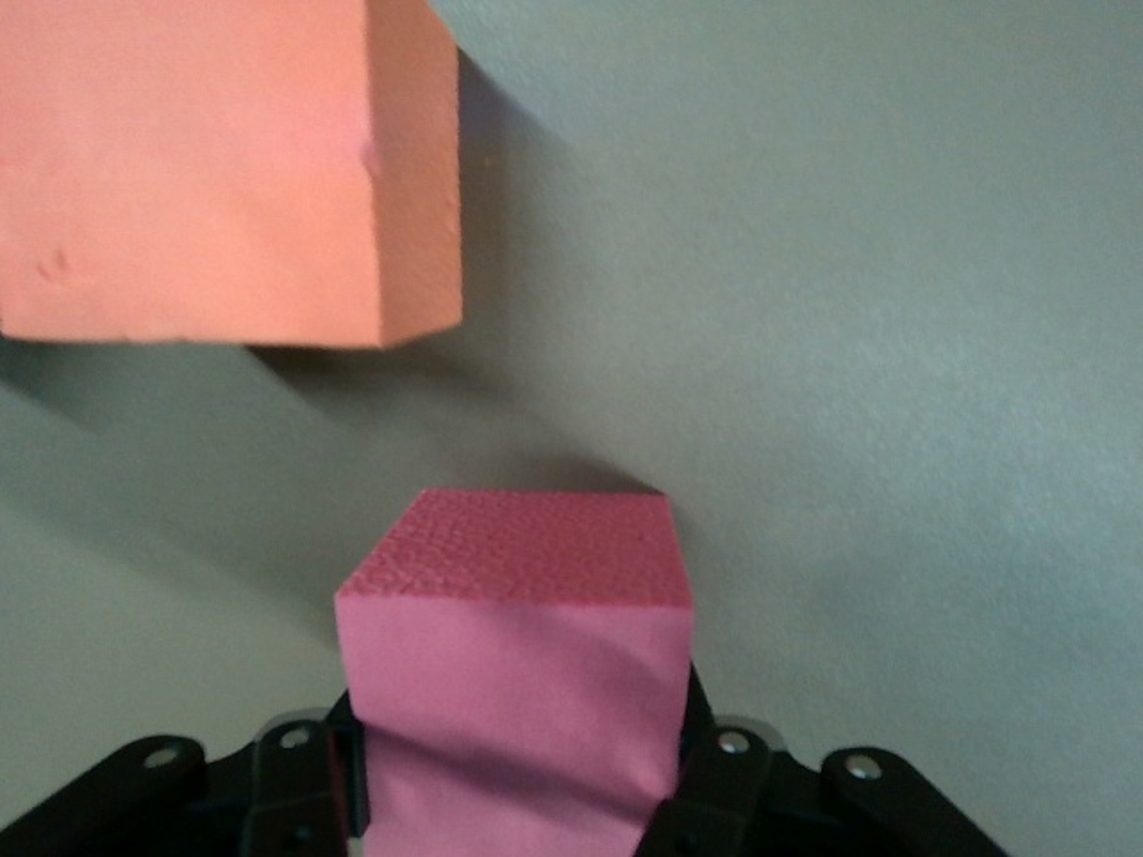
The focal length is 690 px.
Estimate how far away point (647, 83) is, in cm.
14.8
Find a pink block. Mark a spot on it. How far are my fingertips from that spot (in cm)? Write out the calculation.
Where the fingertips would meet: pixel (533, 697), depth ~ 16.4 cm
Pink block: pixel (513, 624), depth ~ 11.2 cm
Ahead = object depth - fingertip depth = 11.2 - 16.4 = -5.2 cm
Right of the fingertips ~ 0.0 cm
Down from the fingertips ~ -3.2 cm
Total distance = sqrt(ahead**2 + right**2 + down**2) = sqrt((-5.2)**2 + 0.0**2 + (-3.2)**2) = 6.1 cm
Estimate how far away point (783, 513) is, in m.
0.168
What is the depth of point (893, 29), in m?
0.143
